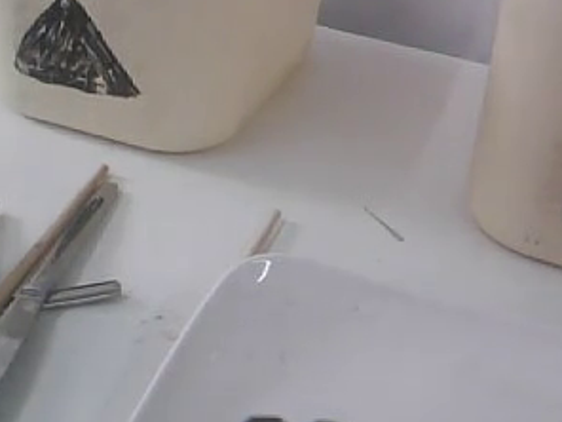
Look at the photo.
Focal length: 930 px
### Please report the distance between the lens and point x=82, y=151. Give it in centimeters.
54.5 centimeters

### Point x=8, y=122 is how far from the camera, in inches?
22.3 inches

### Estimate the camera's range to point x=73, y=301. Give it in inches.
16.6 inches

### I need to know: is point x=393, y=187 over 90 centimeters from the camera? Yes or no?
no

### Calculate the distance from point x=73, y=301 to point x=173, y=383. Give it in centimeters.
7.7 centimeters

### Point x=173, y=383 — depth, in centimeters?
37.0 centimeters

